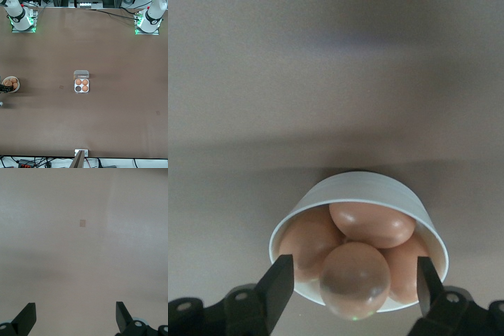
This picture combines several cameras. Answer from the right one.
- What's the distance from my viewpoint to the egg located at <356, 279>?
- 5.7 in
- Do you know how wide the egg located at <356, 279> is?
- 1.6 in
